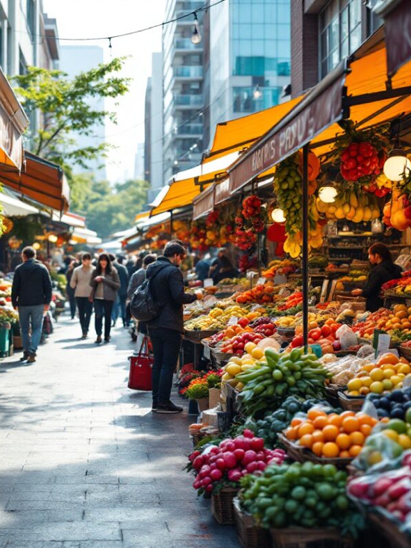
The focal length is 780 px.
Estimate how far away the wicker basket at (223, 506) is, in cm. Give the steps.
Endpoints: (223, 487), (224, 525)
Actual size ≈ 27.1 cm
Apparent size = √((224 − 223)² + (525 − 487)²) = 38 px
Depth = focal length × actual size ÷ apparent size = 780 × 27.1 ÷ 38 = 556.3 cm
